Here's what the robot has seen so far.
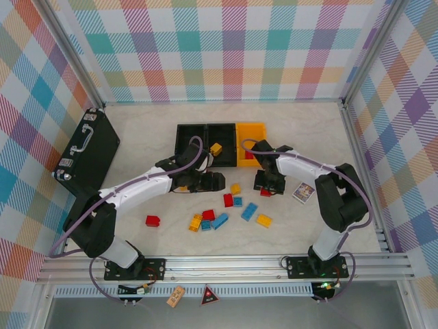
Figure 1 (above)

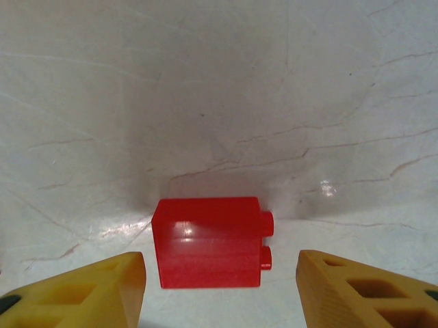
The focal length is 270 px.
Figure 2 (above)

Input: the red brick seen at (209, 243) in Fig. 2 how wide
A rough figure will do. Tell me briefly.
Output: About 4 cm across.
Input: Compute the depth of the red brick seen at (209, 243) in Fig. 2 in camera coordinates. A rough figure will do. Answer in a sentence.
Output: I'd estimate 9 cm.
